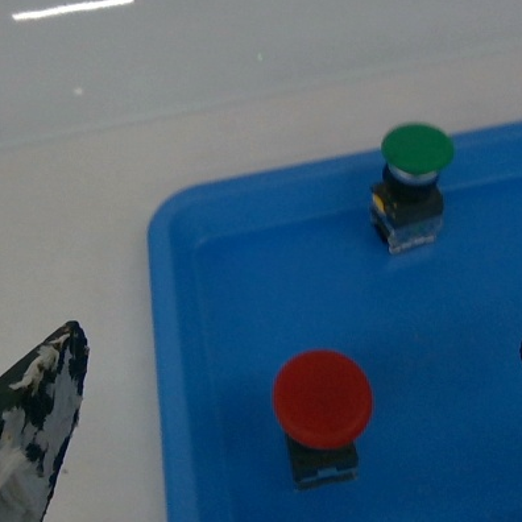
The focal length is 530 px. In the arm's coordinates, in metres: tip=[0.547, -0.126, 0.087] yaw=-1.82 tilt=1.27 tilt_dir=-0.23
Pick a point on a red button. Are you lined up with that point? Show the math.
Red button: pixel (323, 402)
Spot straight below the gripper: below the image
Offset right in the image ≈ 0.007 m
Offset up in the image ≈ 0.031 m
Image right, in the arm's axes = (cos(yaw), sin(yaw)) = (cos(-1.82), sin(-1.82)) = (-0.247, -0.969)
Image up, in the arm's axes = (-sin(yaw), cos(yaw)) = (0.969, -0.247)
Move = offset right × image right + offset up × image up = 0.007 × (-0.247, -0.969) + 0.031 × (0.969, -0.247) = (0.028, -0.014) m
Target = tip + move = (0.547, -0.126) + (0.028, -0.014) = (0.575, -0.140) m
Distance to move = √(0.028² + (-0.014)²) = 0.031 m
Lined up (within 0.02 m)? 0.031 ≥ 0.02, so no
